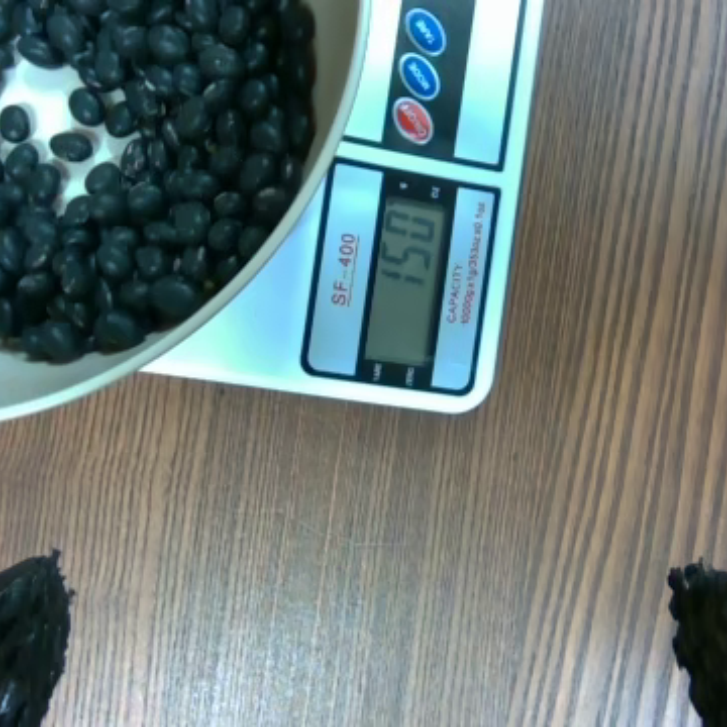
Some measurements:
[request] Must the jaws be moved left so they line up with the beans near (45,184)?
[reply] yep
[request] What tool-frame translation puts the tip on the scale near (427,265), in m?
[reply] right: 0.012 m; up: 0.010 m; forward: 0.128 m
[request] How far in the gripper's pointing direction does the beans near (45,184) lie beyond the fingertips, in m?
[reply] roughly 0.104 m
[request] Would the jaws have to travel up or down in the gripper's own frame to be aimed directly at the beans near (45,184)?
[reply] up
